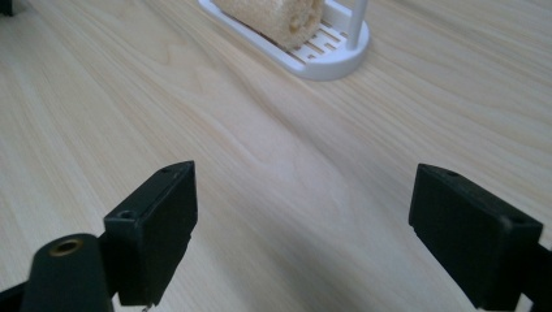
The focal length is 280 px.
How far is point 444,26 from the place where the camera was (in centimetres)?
22.1

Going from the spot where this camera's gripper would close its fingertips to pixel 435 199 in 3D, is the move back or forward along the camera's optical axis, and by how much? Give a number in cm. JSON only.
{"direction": "back", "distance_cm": 2.6}

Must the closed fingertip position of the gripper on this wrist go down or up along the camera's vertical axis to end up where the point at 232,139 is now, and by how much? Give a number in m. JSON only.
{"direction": "up", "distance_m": 0.019}

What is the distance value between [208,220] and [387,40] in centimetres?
18.4

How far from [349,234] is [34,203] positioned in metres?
0.182

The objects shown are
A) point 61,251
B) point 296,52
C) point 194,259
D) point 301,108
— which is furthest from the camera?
point 296,52

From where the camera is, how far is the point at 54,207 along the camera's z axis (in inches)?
6.42

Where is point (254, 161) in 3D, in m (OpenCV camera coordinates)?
(-0.012, 0.003, 0.170)

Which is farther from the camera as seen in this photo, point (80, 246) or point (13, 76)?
point (13, 76)

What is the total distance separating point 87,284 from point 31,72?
24.5 cm

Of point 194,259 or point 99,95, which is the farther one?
point 99,95

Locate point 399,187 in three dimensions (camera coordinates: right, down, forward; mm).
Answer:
(70, 17, 159)

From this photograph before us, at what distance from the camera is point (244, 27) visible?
22.3 centimetres

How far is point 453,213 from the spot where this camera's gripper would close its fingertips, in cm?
5.4

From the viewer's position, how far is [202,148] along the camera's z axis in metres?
0.177

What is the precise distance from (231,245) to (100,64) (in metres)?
0.177

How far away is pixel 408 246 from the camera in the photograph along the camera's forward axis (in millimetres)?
144

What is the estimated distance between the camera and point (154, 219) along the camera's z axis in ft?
0.225

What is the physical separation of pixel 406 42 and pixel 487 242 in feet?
0.618

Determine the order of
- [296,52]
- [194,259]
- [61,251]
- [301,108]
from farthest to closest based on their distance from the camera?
[296,52] → [301,108] → [194,259] → [61,251]

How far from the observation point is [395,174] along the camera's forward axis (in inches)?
6.40

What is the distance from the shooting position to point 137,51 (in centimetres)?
22.3

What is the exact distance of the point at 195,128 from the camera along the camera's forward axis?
0.185m

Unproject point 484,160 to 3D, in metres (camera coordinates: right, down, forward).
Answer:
(0.124, 0.002, 0.165)

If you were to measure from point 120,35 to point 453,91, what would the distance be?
0.850ft

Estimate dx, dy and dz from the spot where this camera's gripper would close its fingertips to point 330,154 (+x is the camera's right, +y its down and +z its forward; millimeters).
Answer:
(24, -10, 58)

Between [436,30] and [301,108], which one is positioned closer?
[301,108]
